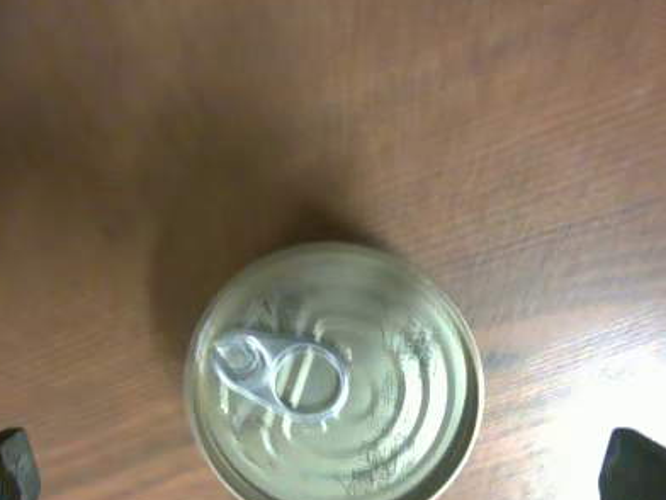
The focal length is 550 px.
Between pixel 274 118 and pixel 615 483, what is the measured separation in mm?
132

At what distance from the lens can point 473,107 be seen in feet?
0.561

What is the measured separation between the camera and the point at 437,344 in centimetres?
14.4

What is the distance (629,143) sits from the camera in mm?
170

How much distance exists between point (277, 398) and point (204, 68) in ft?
0.339

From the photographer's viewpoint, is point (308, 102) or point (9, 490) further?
point (308, 102)

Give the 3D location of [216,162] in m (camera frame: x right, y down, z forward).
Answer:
(-0.037, -0.028, 0.175)

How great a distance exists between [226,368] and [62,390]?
0.073 m

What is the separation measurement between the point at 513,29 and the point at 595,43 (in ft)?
0.082

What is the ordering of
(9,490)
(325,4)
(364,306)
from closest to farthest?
(9,490) → (364,306) → (325,4)

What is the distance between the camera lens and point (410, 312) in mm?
143

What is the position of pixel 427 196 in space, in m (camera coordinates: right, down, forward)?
(0.029, -0.017, 0.173)

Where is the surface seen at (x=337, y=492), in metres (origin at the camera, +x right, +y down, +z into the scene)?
(0.001, 0.066, 0.148)

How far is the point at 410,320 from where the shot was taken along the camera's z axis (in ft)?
0.469

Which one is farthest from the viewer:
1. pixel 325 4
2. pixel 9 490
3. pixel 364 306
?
pixel 325 4

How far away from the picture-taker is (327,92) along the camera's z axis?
17.2cm

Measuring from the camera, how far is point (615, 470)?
9.0cm

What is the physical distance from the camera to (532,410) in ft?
0.582

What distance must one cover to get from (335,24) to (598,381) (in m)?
0.139

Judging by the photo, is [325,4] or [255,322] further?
[325,4]

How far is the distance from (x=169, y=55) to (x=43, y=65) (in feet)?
0.135

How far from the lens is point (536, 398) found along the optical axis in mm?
177

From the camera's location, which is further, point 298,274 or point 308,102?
point 308,102
